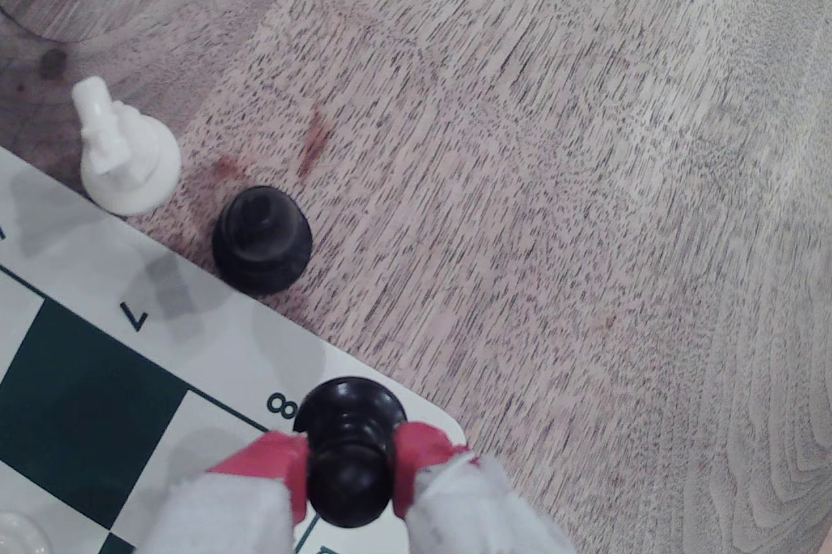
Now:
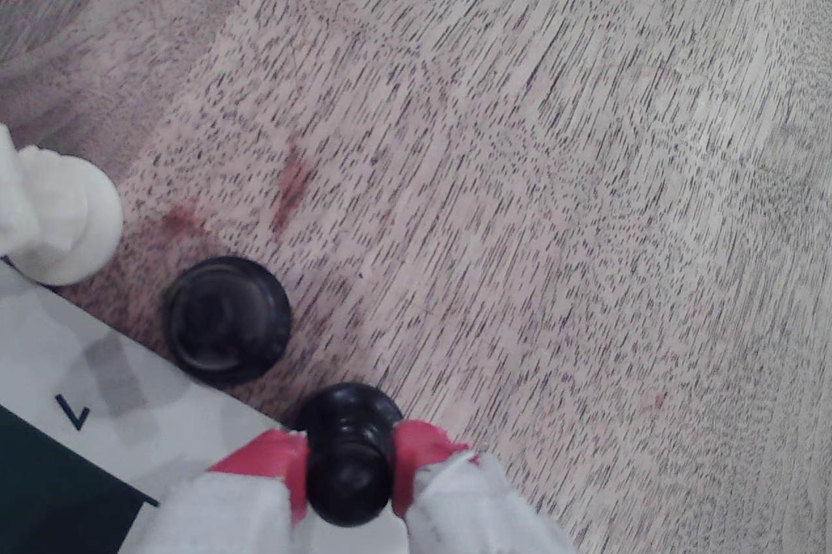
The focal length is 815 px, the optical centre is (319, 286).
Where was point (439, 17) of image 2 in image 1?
[432, 16]
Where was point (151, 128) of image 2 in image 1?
[205, 95]
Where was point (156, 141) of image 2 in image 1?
[209, 105]
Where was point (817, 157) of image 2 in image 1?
[751, 131]
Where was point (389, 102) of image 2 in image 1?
[392, 80]
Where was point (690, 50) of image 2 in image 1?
[639, 43]
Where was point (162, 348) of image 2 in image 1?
[209, 265]
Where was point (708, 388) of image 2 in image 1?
[652, 315]
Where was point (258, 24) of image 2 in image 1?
[291, 18]
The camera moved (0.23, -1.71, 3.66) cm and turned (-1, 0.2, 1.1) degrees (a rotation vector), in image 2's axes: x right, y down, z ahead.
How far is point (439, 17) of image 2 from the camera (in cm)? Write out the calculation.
Same point in image 1: (432, 16)
Lens distortion: too large to triangulate
Estimated depth ~ 13.8 cm
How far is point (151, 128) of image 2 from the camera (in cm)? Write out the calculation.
Same point in image 1: (205, 95)
Lens distortion: small
Corrected for the turn = (205, 95) rotated by (1, -0.2, -1.1) degrees = (198, 82)
Disparity in x = 198 - 151 = 47 px
Pixels from centre = 198 - 319 = -121 px
Depth = (focal length * move right - pixels from centre * move ahead) / disparity = (815 * 0.23 - (-121) * 3.66) / 47 = (187.45 - (-442.86)) / 47 = 630.31 / 47 = 13.4 cm
